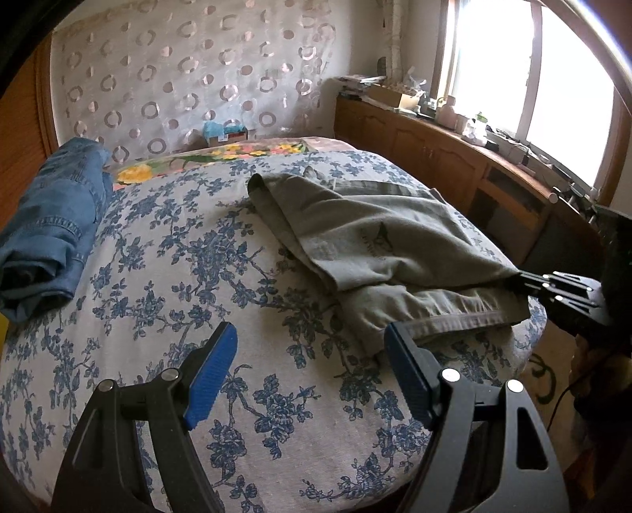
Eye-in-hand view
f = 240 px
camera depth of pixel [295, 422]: 0.13 m
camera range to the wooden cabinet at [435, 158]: 1.23 m
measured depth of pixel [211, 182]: 0.33 m
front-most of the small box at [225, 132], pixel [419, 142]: Pixel [419, 142]
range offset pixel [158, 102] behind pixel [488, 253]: 0.96 m
